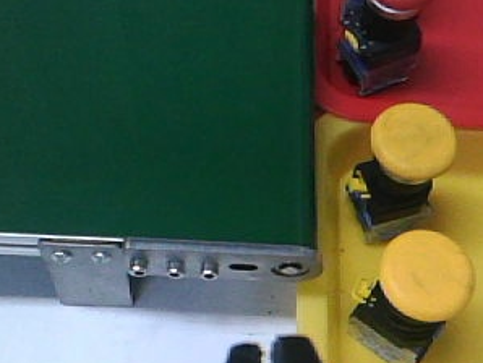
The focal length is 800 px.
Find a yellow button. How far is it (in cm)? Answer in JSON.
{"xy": [427, 277], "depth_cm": 31.0}
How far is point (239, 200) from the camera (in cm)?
32.9
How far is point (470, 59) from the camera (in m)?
0.455
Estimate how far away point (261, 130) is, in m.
0.346
